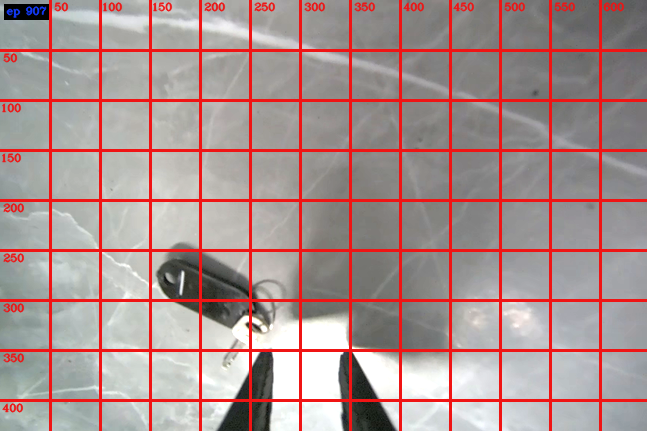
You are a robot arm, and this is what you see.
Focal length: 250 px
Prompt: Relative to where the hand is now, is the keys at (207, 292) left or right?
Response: left

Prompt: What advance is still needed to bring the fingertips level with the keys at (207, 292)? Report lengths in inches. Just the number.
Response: 1.1

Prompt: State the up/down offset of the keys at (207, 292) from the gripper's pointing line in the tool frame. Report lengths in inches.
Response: up by 0.3

